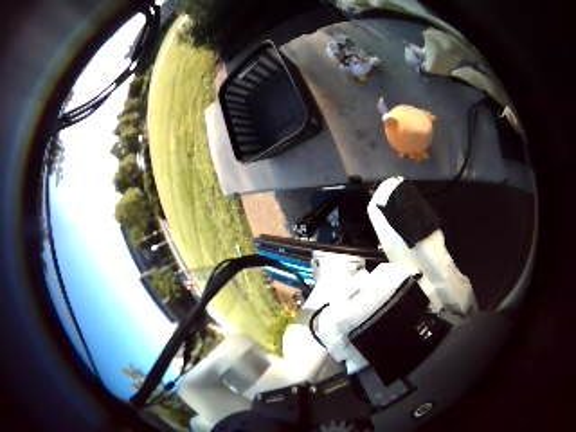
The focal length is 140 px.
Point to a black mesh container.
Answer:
[270, 99]

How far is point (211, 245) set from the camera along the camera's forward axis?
3.00 m

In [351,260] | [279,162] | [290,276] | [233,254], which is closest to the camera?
[351,260]

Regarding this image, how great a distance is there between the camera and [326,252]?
1.063 feet

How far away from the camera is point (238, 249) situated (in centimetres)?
216.1

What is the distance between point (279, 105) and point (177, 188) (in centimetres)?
435.9

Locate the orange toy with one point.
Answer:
(409, 130)

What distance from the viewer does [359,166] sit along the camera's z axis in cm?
37.7

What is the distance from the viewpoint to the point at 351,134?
34.8 cm

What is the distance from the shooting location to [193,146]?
2001 millimetres

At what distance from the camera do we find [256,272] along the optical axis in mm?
2111

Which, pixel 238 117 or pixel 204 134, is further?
pixel 204 134

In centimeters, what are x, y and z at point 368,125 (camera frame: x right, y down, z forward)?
(23.0, -24.8, 31.1)

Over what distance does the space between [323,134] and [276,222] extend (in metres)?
1.14

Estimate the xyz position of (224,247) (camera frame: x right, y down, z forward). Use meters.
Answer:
(-1.258, 0.710, 2.544)

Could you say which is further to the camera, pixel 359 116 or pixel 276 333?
pixel 276 333

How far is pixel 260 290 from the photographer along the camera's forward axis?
7.602 ft

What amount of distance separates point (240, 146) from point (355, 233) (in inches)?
21.39

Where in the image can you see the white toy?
[360, 63]

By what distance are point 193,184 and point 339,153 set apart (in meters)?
2.98
